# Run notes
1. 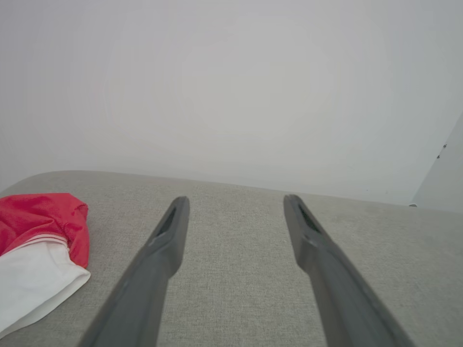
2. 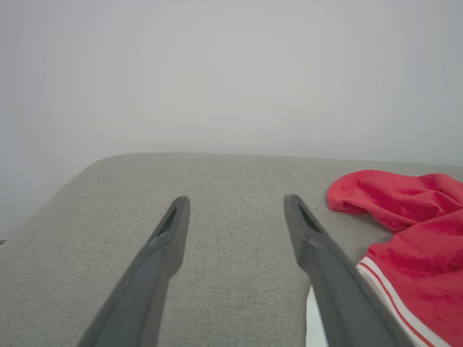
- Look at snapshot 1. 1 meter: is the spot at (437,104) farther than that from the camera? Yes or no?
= No
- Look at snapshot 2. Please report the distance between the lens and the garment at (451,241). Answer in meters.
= 0.233
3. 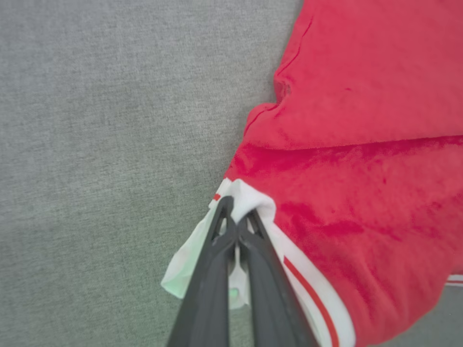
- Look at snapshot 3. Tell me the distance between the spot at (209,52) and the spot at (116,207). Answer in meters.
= 0.117
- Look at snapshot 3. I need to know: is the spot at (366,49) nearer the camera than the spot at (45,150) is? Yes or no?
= No
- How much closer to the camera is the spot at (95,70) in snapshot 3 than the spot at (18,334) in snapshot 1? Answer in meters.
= 0.054
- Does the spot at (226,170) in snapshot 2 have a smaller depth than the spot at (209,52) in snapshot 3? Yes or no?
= No
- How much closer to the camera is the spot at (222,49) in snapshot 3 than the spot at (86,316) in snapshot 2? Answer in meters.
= 0.064
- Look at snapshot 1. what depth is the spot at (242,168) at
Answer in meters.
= 0.643
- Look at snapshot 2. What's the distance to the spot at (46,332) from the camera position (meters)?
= 0.216
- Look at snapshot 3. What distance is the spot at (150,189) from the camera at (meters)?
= 0.143
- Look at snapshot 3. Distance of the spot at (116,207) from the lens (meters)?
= 0.139
